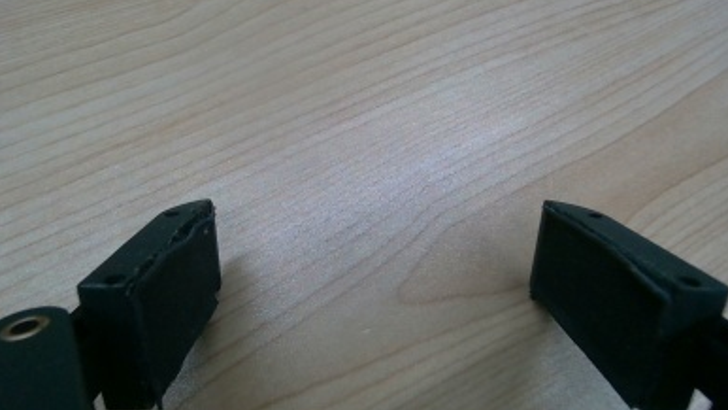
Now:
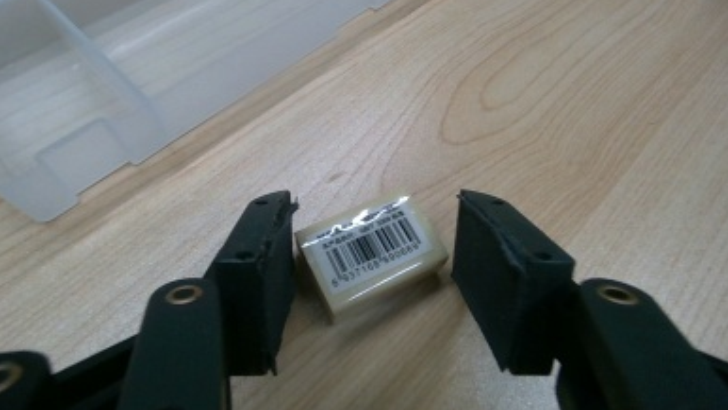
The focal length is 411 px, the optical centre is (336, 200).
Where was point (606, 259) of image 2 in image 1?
out of view
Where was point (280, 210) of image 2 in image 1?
on the gripper
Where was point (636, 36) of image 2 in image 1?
out of view
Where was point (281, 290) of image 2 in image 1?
on the gripper
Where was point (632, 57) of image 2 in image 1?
out of view
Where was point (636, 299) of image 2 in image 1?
on the gripper
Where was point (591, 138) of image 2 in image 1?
out of view
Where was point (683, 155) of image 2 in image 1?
out of view
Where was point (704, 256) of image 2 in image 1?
out of view
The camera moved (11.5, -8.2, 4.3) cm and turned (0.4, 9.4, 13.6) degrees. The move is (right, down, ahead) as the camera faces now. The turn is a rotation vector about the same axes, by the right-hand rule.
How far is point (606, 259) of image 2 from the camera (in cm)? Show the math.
Same point in image 1: out of view, so can't triangulate
Estimated depth ≈ 11.5 cm
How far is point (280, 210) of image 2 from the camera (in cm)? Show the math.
Same point in image 1: it moves with the camera, so can't triangulate
Estimated depth ≈ 8.6 cm
